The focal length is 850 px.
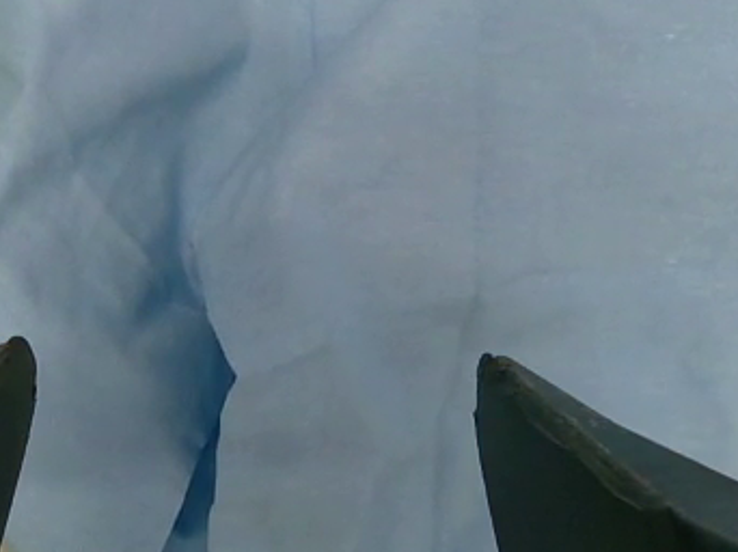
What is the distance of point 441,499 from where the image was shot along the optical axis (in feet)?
0.950

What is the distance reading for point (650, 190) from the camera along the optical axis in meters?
0.300

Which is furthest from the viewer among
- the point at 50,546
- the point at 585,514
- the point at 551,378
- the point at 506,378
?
the point at 551,378

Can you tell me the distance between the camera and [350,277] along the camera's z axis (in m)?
0.275

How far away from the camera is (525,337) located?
0.292 m

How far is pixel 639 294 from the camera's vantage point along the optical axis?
30.2 centimetres

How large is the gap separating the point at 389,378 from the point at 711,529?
0.205 metres

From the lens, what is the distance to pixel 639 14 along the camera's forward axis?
0.964 ft

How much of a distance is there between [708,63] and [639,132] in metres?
0.035

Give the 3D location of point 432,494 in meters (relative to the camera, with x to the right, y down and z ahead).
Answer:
(0.021, 0.074, 0.289)

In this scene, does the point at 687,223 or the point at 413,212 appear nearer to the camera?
the point at 413,212

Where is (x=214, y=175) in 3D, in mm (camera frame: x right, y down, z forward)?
(-49, -31, 262)

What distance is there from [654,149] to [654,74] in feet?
0.084

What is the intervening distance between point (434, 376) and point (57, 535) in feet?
0.444

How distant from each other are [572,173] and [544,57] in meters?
0.040

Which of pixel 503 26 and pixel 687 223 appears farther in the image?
pixel 687 223

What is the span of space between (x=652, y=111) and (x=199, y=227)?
0.159 metres

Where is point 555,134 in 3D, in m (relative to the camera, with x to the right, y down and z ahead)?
(0.062, -0.047, 0.290)

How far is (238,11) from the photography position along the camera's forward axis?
0.852 feet

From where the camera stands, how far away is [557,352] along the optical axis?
0.296m

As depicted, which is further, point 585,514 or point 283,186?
point 283,186

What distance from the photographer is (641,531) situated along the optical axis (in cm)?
8.4

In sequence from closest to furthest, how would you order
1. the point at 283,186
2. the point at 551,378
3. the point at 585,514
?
the point at 585,514 → the point at 283,186 → the point at 551,378
